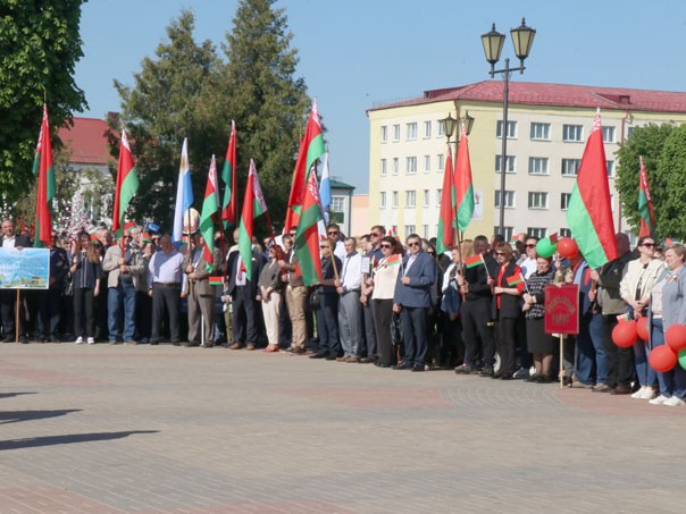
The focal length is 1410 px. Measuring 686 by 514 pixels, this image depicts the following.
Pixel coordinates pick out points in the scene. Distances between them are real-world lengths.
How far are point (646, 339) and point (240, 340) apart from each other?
1047cm

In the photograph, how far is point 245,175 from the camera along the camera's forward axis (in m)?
66.4

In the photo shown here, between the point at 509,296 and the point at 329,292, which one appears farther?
the point at 329,292

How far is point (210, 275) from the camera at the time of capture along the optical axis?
2593 cm

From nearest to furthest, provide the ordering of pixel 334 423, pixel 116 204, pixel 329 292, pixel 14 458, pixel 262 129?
pixel 14 458 < pixel 334 423 < pixel 329 292 < pixel 116 204 < pixel 262 129

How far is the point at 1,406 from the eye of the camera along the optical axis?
48.2ft

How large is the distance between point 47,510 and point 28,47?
38155 mm

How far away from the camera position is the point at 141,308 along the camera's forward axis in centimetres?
2685

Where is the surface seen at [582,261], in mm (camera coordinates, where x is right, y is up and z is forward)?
(3255, -62, 19193)

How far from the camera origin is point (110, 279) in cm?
2612

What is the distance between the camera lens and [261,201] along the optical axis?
26.2 m

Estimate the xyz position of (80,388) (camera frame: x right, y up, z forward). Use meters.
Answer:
(-3.13, -1.57, 16.76)

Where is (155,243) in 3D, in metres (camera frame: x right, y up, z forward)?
(-3.60, 0.26, 26.95)

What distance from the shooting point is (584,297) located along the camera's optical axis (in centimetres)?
1852

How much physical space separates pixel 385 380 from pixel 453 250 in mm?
2861

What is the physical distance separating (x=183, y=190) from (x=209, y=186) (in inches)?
31.6

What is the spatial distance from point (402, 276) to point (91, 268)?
7.39 metres

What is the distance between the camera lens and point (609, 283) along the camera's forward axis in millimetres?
17959

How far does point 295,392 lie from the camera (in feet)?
55.9

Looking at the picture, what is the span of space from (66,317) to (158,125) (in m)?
49.2

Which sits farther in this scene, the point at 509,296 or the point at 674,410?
the point at 509,296

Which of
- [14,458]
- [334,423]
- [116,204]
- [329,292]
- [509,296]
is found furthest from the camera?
[116,204]
